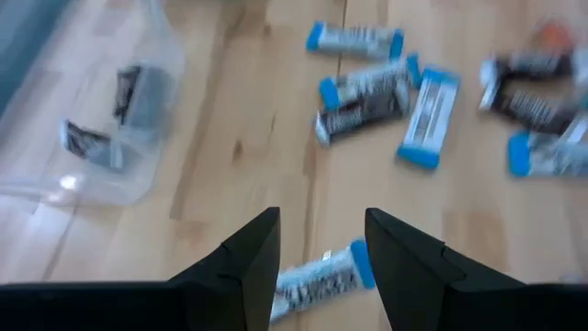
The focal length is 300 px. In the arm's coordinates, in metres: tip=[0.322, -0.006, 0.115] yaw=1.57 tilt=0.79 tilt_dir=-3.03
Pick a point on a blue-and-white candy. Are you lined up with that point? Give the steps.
Blue-and-white candy: pixel (321, 275)
Where the gripper would land if lowered straight down: (330, 262)
Offset right in the picture ≈ -0.006 m
Offset up in the picture ≈ -0.009 m
Picture right, in the arm's axes = (cos(yaw), sin(yaw)) = (cos(1.57), sin(1.57)) = (0.001, 1.000)
Picture up, in the arm's axes = (-sin(yaw), cos(yaw)) = (-1.000, 0.001)
Move = offset right × picture right + offset up × picture up = -0.006 × (0.001, 1.000) + (-0.009) × (-1.000, 0.001) = (0.009, -0.006) m
Target = tip + move = (0.322, -0.006) + (0.009, -0.006) = (0.331, -0.012) m
Length of the move = √(0.009² + (-0.006)²) = 0.011 m
Lined up (within 0.02 m)? 0.011 < 0.02, so yes
